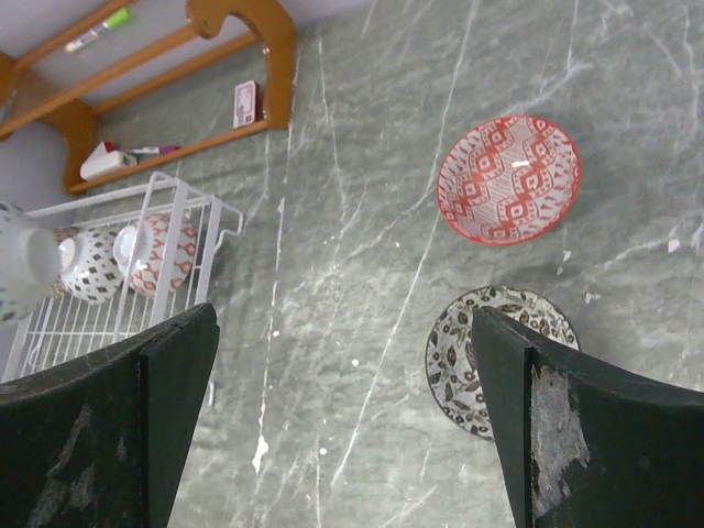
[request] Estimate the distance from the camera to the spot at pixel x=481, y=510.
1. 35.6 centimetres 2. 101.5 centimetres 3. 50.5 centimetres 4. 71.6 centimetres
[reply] 1.
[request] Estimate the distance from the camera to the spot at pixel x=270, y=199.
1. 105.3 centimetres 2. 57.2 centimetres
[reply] 2.
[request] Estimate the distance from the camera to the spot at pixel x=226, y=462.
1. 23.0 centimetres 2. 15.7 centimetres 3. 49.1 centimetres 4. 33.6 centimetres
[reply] 3.
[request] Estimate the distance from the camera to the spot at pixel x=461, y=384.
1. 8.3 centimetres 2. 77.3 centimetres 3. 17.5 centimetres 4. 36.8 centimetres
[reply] 4.
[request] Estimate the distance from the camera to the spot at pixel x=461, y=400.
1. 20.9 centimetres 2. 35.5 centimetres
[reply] 2.
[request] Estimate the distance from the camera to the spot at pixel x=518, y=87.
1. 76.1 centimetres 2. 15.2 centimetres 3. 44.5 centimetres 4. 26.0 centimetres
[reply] 3.
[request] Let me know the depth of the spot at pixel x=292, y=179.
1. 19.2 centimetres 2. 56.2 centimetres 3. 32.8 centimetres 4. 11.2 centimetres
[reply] 2.
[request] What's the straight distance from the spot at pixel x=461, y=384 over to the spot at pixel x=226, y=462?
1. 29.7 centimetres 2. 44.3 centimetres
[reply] 1.
